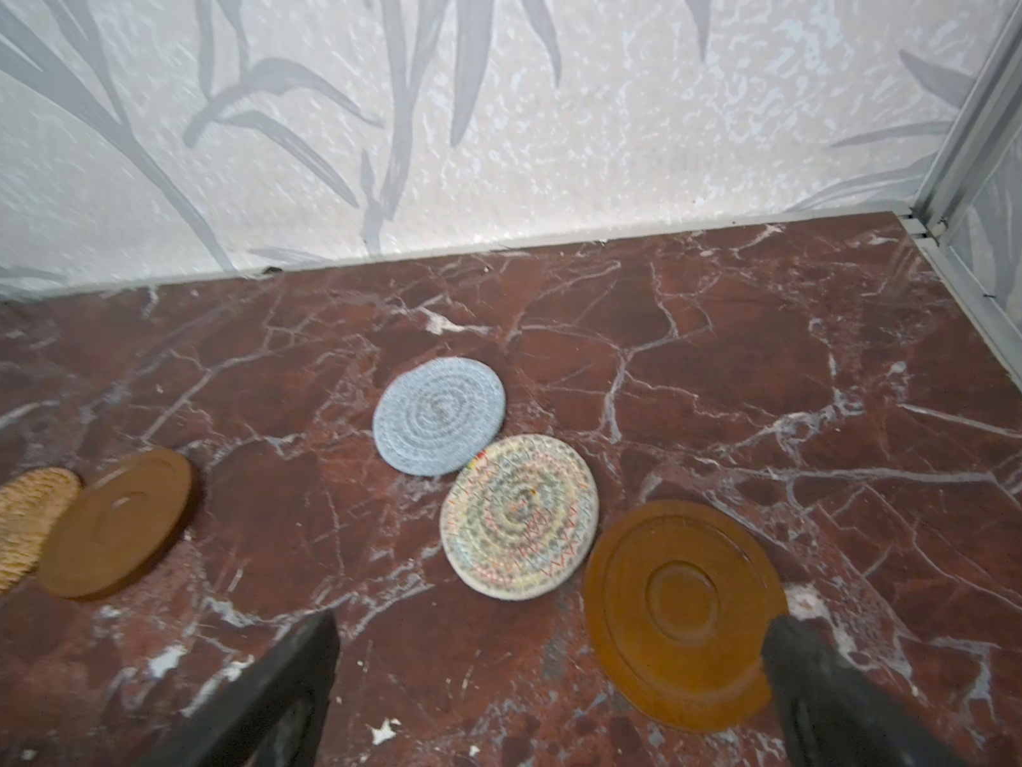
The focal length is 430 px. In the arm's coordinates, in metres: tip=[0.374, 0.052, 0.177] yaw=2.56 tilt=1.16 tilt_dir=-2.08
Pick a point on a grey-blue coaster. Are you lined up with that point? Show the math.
Grey-blue coaster: at (439, 417)
Going straight down, the gripper lands at: (593, 708)
Offset right in the picture ~ -0.107 m
Offset up in the picture ~ 0.181 m
Picture right, in the arm's axes = (cos(yaw), sin(yaw)) = (cos(2.56), sin(2.56)) = (-0.836, 0.549)
Picture up, in the arm's axes = (-sin(yaw), cos(yaw)) = (-0.549, -0.836)
Move = offset right * picture right + offset up * picture up = -0.107 * (-0.836, 0.549) + 0.181 * (-0.549, -0.836) = (-0.010, -0.210) m
New position = tip + move = (0.374, 0.052) + (-0.010, -0.210) = (0.364, -0.158) m
Distance to move = sqrt((-0.010)**2 + (-0.210)**2) = 0.210 m
Lined up (within 0.02 m)? 0.210 >= 0.02, so no
